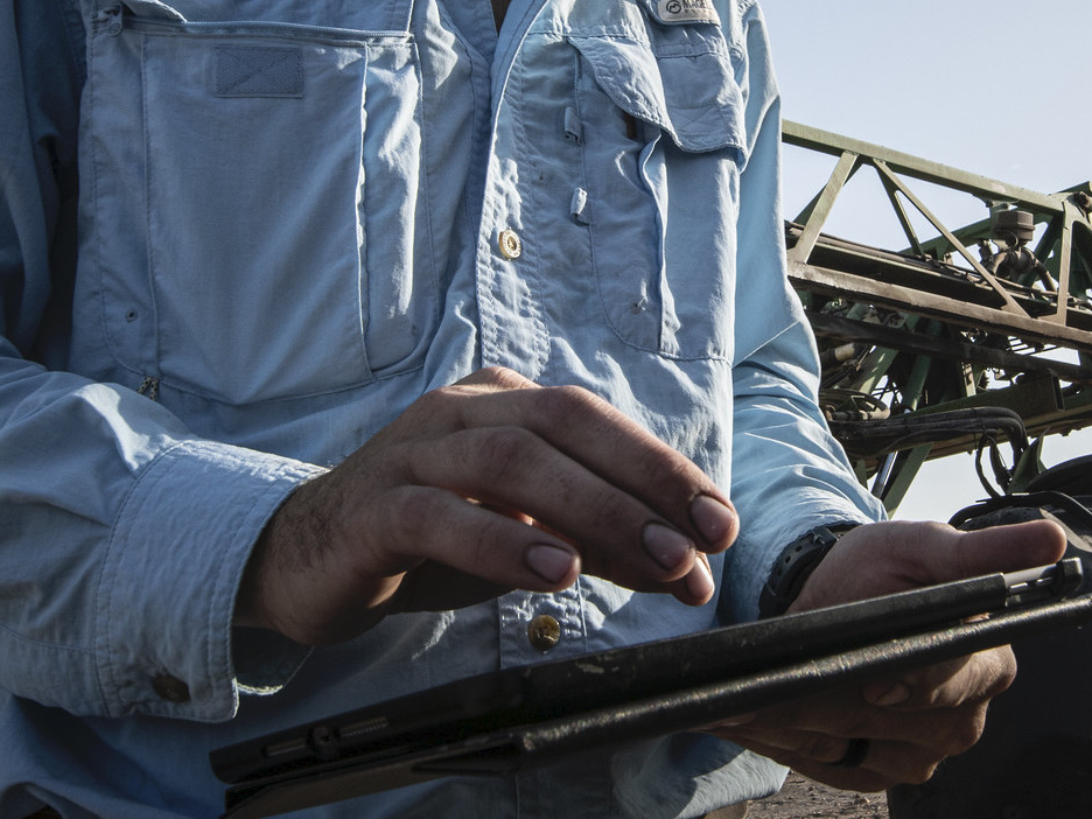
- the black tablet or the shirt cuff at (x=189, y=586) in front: black tablet
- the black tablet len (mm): 221
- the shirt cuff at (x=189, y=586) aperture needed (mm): 79
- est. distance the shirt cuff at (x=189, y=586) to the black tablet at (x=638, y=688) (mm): 132
